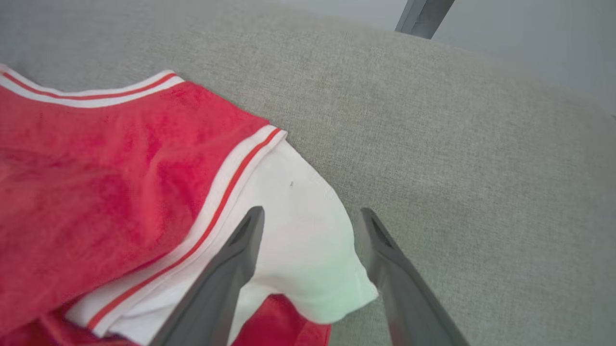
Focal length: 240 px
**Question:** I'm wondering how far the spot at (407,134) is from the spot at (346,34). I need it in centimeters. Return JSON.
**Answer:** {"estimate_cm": 11.1}

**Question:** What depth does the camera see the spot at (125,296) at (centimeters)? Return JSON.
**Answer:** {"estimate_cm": 13.1}

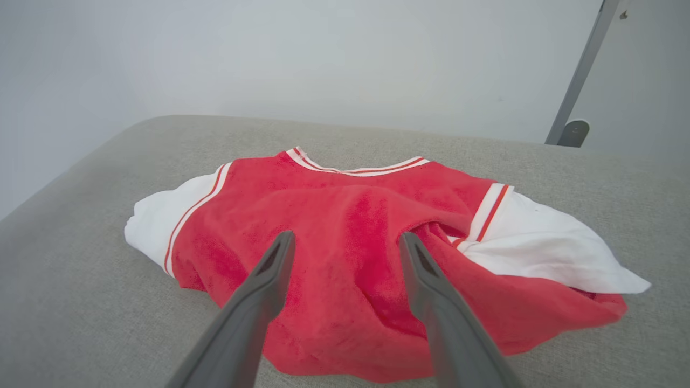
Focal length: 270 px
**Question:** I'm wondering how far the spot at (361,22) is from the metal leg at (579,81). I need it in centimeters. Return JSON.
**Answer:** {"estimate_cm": 37.2}

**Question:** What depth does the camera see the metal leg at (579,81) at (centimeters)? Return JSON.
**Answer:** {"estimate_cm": 42.1}

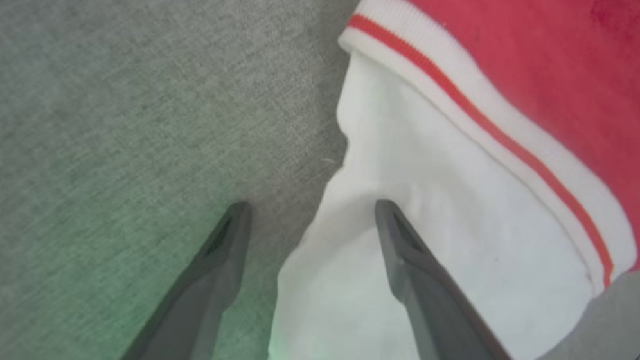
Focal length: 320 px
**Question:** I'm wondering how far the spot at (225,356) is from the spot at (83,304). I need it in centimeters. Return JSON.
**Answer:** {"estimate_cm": 4.6}

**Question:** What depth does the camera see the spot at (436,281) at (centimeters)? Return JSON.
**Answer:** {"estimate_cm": 7.5}

